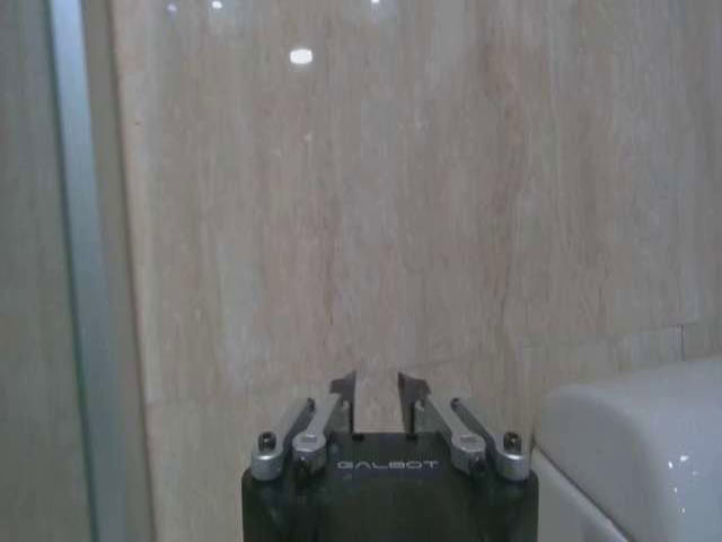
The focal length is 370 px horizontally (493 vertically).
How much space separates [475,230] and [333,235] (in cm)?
14.6

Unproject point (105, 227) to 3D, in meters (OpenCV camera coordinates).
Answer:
(-0.223, -0.034, 0.305)

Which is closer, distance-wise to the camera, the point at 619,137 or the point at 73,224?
the point at 73,224

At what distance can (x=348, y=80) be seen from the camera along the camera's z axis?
14.56 inches

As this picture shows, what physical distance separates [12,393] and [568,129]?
1.835ft

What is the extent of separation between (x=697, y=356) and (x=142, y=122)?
605mm

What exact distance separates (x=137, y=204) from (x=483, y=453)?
34.5cm

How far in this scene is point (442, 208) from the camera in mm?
373

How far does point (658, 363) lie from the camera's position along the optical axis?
392 millimetres

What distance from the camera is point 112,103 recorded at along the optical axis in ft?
1.046

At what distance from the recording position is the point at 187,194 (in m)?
0.348

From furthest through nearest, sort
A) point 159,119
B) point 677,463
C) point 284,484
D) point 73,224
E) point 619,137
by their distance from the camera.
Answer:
point 619,137 > point 159,119 > point 73,224 > point 677,463 > point 284,484

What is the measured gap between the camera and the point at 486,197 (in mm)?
379

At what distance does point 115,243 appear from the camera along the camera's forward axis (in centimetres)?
31.1

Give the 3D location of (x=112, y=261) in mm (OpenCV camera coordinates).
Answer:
(-219, -12, 307)

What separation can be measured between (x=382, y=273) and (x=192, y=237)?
0.186m

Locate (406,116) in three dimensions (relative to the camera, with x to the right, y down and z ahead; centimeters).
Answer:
(4.0, -12.7, 37.4)

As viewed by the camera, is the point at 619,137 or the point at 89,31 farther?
the point at 619,137

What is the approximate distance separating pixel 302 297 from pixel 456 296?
0.505 ft

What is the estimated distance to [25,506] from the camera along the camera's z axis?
0.306m

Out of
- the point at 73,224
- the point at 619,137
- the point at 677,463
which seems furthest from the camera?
the point at 619,137

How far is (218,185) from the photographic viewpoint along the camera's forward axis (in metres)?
0.351

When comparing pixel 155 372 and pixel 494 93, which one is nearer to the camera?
pixel 155 372
